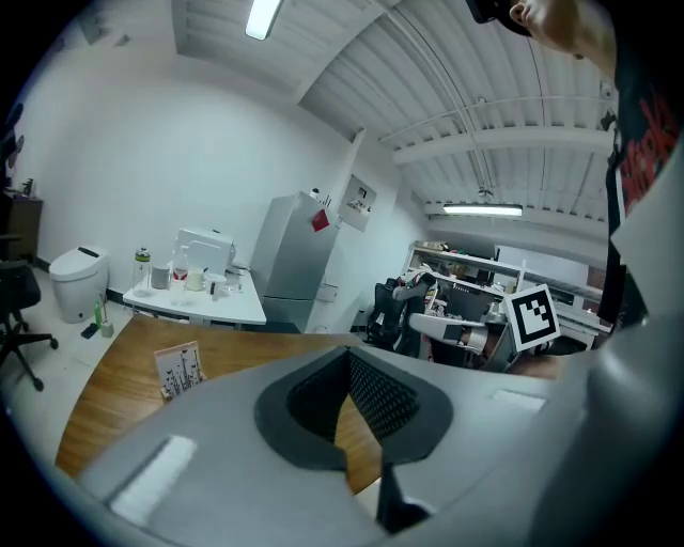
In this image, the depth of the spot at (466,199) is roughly 262.1 centimetres.
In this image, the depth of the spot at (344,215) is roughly 193.7 centimetres.
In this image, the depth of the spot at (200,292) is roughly 64.9 centimetres.
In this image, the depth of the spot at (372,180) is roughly 207.2 centimetres.
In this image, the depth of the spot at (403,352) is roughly 133.1 centimetres.
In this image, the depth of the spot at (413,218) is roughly 313.8 centimetres.
